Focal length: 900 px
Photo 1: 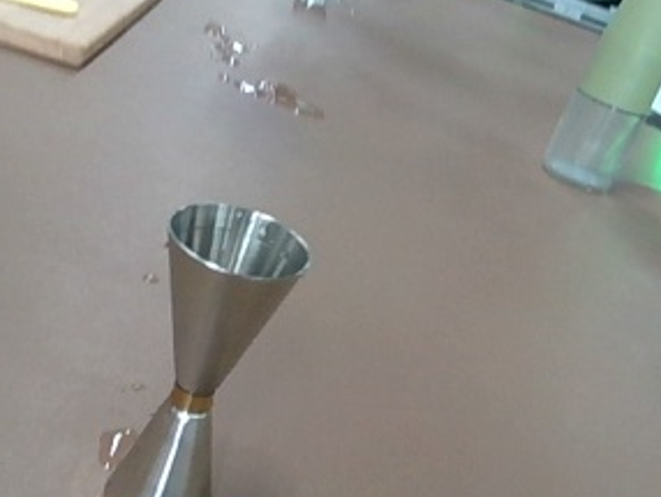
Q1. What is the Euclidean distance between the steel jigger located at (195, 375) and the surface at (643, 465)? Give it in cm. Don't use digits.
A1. Twenty-eight centimetres.

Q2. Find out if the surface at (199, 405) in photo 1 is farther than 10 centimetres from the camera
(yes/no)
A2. Yes.

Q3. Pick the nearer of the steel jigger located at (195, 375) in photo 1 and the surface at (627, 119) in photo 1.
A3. The steel jigger located at (195, 375) in photo 1.

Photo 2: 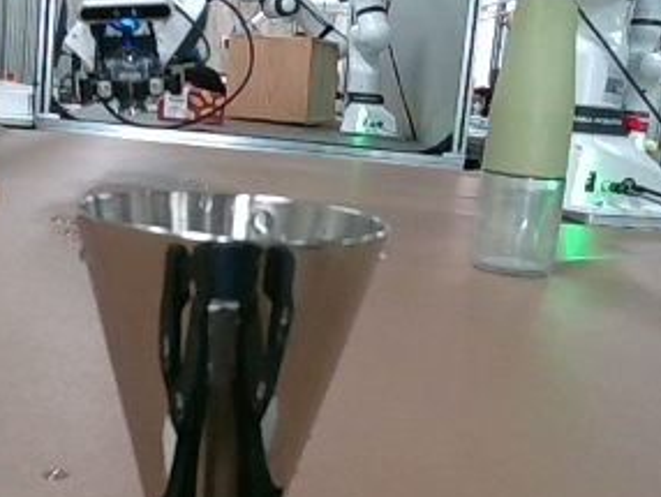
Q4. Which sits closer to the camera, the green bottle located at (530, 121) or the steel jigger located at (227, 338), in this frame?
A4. The steel jigger.

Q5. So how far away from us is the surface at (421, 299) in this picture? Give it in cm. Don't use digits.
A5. Sixty-three centimetres.

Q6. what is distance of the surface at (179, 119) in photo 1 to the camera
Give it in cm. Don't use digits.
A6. Sixty-nine centimetres.

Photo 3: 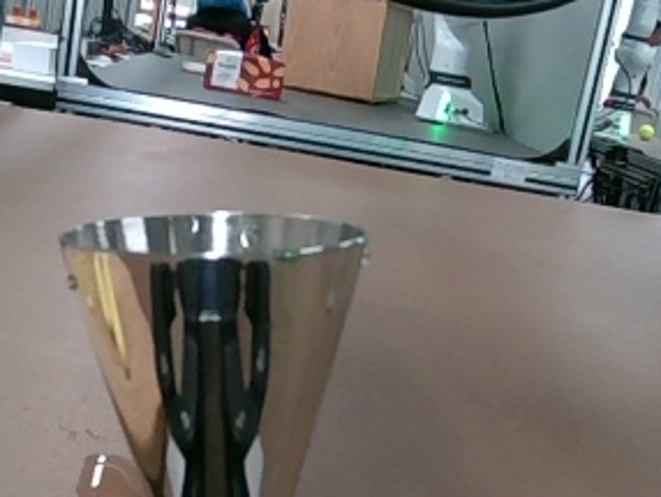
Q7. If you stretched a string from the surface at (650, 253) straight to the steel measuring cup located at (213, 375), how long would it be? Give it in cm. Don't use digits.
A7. One hundred eight centimetres.

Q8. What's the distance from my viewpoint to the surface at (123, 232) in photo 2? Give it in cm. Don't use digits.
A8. Eleven centimetres.

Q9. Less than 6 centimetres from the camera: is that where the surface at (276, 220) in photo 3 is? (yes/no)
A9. No.

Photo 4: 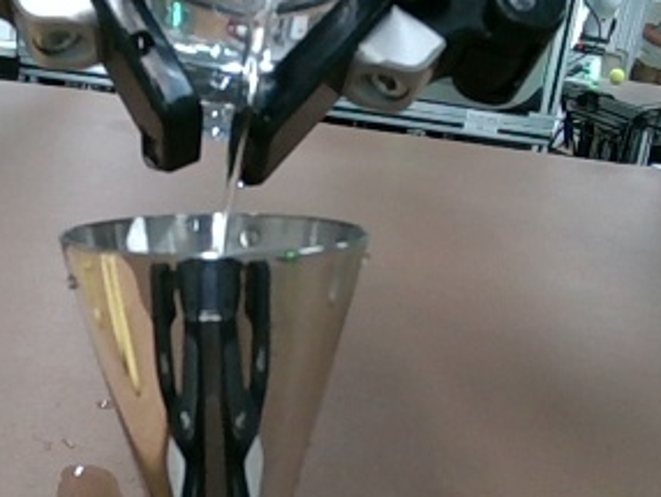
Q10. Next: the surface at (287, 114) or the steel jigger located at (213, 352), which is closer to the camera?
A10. The steel jigger located at (213, 352).

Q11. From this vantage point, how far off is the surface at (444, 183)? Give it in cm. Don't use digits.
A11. One hundred eight centimetres.

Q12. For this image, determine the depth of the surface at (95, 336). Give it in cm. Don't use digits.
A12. Twelve centimetres.

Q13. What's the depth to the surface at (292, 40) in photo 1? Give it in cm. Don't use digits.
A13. One hundred two centimetres.

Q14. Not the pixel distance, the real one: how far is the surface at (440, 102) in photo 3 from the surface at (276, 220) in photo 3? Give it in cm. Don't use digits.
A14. Two hundred fifty-three centimetres.

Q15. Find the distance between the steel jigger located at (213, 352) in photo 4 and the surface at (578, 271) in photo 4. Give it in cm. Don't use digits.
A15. Sixty-nine centimetres.

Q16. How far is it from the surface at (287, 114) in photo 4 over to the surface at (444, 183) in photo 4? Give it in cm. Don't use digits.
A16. Eighty-nine centimetres.

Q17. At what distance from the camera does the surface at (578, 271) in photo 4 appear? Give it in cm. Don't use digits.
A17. Seventy-seven centimetres.

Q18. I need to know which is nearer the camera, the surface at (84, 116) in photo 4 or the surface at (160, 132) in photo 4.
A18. The surface at (160, 132) in photo 4.

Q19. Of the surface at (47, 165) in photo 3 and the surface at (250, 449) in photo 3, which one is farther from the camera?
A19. The surface at (47, 165) in photo 3.

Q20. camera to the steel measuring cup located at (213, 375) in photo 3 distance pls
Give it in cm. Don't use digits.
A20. Twelve centimetres.

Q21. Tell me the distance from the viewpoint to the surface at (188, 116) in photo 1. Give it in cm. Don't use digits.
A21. Seventy centimetres.

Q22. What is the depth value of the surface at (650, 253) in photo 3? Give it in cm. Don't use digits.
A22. One hundred twelve centimetres.

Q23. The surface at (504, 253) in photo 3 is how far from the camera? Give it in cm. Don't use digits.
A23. Ninety-four centimetres.

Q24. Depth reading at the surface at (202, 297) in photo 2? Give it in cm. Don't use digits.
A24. Eleven centimetres.

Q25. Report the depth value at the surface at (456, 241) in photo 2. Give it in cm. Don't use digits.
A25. Ninety-two centimetres.

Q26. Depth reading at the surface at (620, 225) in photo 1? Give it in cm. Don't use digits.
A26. Eighty-two centimetres.

